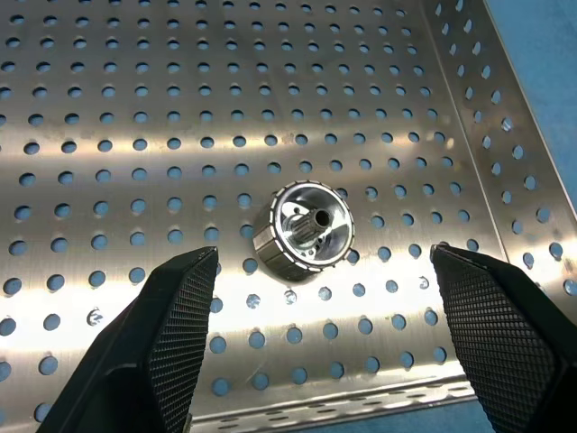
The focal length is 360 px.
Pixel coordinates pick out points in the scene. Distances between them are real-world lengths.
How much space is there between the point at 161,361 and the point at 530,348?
2.62 inches

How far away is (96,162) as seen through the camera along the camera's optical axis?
19.0 cm

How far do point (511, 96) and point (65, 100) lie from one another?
10.16 inches

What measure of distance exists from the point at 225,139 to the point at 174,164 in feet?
0.11

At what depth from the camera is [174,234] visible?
18.3 cm

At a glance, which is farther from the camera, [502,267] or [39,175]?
[39,175]

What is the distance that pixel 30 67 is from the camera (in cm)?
20.5

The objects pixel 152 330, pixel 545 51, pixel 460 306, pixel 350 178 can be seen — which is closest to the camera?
pixel 152 330

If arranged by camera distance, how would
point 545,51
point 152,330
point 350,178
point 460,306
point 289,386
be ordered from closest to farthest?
point 152,330
point 460,306
point 289,386
point 350,178
point 545,51

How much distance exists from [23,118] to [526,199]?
28.7cm

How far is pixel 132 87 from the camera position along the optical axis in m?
0.21

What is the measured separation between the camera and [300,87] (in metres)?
0.23

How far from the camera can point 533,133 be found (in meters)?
0.20

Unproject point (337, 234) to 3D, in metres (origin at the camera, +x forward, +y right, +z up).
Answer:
(0.171, 0.025, -0.009)

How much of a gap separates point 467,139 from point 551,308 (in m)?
0.20

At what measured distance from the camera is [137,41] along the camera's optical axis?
22.2 cm

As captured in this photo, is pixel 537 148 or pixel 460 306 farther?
pixel 537 148

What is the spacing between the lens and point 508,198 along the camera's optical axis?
0.21 m

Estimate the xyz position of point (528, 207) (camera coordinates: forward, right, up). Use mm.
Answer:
(203, 141, 5)

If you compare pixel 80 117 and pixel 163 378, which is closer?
pixel 163 378

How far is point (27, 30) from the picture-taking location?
21.2 cm

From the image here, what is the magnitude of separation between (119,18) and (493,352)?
0.26 m

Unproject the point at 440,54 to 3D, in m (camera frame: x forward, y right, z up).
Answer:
(0.254, 0.112, 0.117)
